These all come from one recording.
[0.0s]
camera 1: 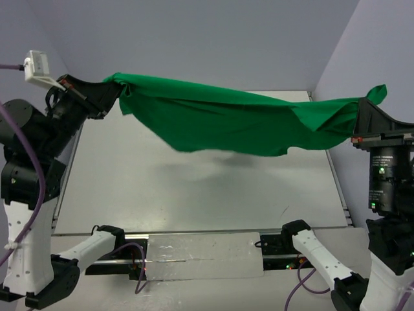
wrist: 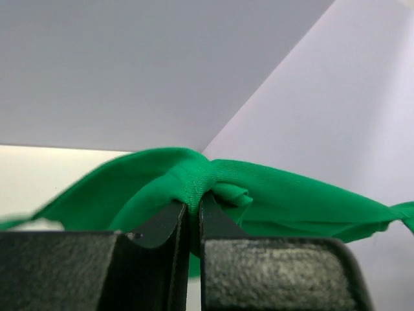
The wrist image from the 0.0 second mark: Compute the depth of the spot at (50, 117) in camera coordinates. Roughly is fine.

68 cm

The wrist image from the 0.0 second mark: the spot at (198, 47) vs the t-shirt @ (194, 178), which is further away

the spot at (198, 47)

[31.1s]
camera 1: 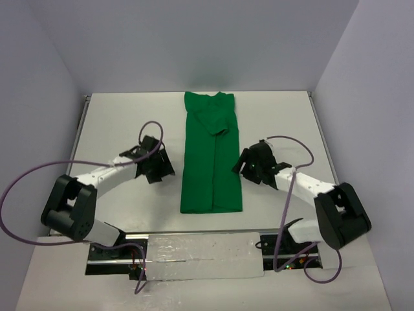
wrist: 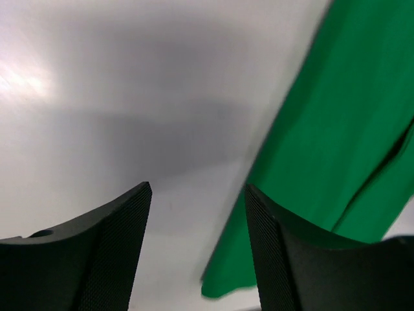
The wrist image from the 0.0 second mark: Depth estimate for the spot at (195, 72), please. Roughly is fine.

79 cm

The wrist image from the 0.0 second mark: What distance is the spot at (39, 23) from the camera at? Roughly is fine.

50 cm

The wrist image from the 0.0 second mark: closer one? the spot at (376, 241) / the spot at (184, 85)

the spot at (376, 241)

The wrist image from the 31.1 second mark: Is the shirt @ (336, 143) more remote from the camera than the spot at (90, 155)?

yes

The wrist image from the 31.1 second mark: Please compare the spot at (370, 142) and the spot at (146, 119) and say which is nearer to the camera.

the spot at (146, 119)

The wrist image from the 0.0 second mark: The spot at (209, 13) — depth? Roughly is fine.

65 cm

